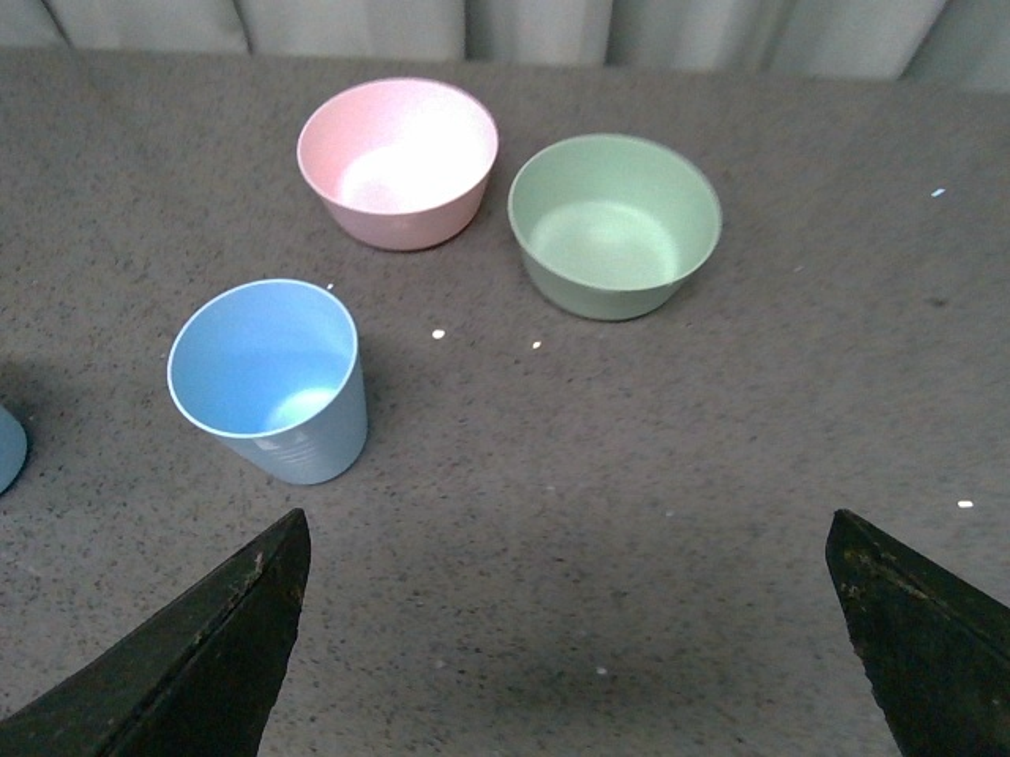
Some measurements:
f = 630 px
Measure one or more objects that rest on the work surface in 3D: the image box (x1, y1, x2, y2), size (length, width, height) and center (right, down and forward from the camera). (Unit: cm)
- blue plastic cup: [167, 279, 368, 484], [7.6, 7.6, 8.1], [-9.9, 0.9, 29.2] cm
- green bowl: [508, 134, 721, 320], [11.5, 11.5, 4.6], [6.2, -8.4, 37.2] cm

